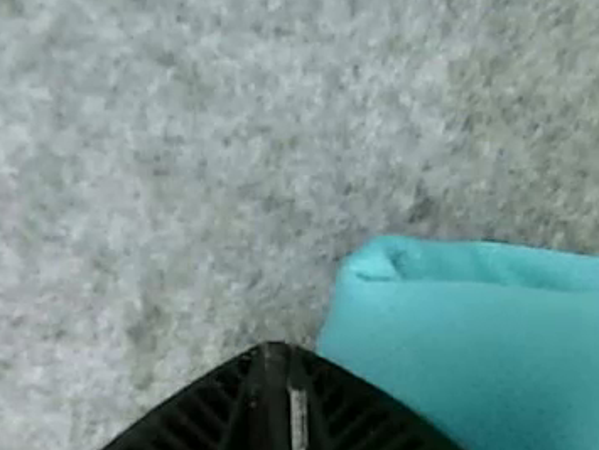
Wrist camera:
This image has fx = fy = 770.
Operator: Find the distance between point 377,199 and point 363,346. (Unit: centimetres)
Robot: 2.3 centimetres
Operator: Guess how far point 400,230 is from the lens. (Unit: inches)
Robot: 4.6 inches
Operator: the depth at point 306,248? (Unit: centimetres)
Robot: 11.7 centimetres
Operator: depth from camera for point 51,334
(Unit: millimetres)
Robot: 117 millimetres
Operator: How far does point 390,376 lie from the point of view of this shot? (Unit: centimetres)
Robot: 12.0 centimetres
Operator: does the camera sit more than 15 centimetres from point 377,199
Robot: nope
